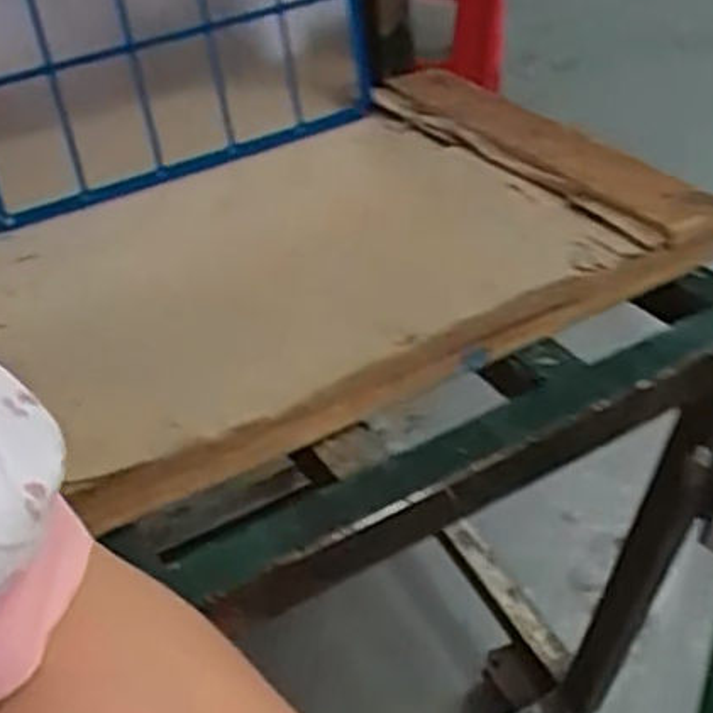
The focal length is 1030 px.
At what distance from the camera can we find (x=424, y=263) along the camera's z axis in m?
0.60

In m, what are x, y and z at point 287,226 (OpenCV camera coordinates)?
(-0.044, -0.084, 0.659)

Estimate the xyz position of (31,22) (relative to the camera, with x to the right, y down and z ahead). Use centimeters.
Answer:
(-19.8, -20.3, 61.9)

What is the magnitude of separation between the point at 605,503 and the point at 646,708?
10.57 inches

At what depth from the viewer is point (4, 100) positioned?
63.2 centimetres

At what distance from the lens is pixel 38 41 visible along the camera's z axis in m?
0.62

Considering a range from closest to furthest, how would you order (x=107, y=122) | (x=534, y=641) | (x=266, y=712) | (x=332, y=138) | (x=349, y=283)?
(x=266, y=712) < (x=349, y=283) < (x=107, y=122) < (x=332, y=138) < (x=534, y=641)

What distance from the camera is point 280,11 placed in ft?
2.26

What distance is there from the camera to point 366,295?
58.9 cm

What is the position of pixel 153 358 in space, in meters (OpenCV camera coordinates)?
(-0.121, 0.001, 0.616)

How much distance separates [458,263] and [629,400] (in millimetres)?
125

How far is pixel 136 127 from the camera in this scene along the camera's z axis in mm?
681

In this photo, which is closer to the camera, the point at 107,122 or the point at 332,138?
the point at 107,122

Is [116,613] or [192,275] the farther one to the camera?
[192,275]

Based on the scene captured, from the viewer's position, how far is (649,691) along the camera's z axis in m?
1.05

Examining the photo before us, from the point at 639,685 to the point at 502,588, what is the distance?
0.18 m

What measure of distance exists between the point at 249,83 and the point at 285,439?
31.4cm

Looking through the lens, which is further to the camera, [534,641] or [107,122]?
[534,641]

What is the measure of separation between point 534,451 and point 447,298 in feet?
0.34

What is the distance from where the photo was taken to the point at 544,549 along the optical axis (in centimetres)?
113.7

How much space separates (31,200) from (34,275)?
56 mm

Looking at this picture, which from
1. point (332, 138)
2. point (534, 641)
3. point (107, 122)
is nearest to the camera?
point (107, 122)

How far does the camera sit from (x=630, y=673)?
1.05 metres
